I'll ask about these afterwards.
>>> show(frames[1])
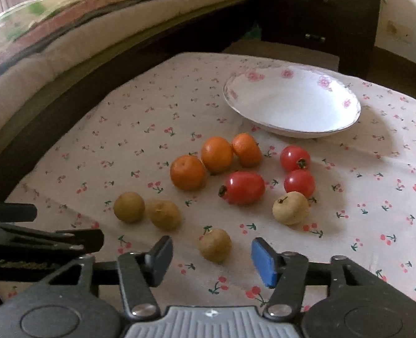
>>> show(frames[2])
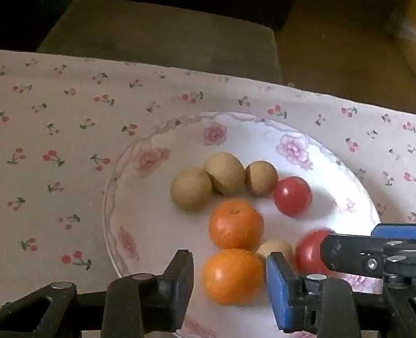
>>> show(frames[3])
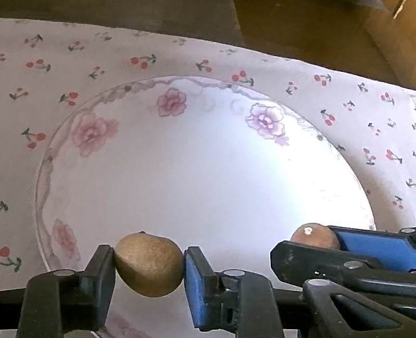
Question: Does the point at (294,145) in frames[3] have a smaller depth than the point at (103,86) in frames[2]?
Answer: Yes

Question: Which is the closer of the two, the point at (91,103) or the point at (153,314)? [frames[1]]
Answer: The point at (153,314)

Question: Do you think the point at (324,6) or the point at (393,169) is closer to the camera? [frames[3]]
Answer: The point at (393,169)

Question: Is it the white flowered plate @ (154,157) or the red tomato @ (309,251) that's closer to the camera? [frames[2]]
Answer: The red tomato

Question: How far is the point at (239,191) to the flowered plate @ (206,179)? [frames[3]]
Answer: 0.8in

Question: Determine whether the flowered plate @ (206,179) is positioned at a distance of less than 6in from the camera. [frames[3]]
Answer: No

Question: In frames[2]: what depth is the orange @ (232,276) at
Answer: 7.7in

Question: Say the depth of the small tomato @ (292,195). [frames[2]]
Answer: 9.8in

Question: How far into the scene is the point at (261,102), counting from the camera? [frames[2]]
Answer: 13.6in

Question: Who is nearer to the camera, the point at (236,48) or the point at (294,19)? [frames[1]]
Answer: The point at (236,48)

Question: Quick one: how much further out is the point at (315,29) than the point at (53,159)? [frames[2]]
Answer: 32.0in

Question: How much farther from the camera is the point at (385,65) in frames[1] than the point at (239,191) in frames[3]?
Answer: 28.5in

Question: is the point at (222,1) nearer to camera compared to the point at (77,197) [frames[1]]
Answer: No

